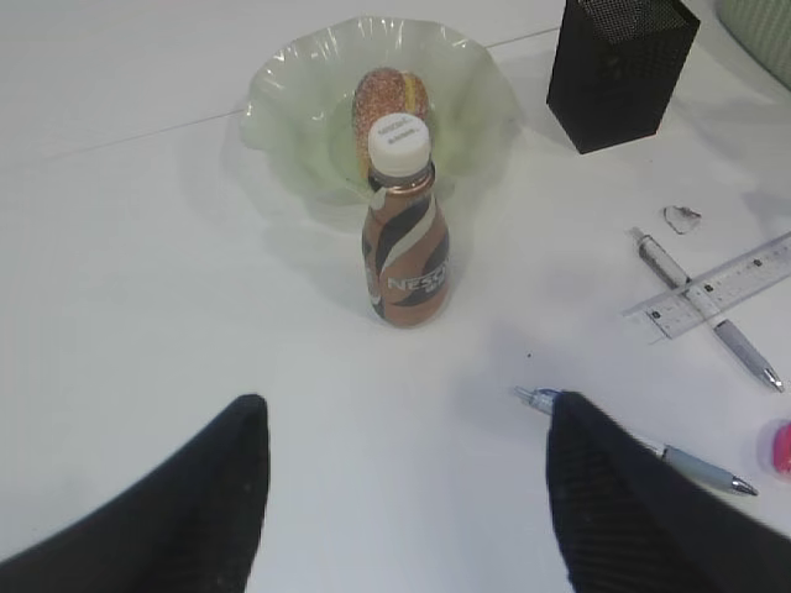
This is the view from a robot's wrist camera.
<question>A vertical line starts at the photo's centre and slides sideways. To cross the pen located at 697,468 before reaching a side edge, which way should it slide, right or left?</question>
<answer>right</answer>
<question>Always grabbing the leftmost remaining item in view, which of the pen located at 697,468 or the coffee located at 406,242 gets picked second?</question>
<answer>the pen</answer>
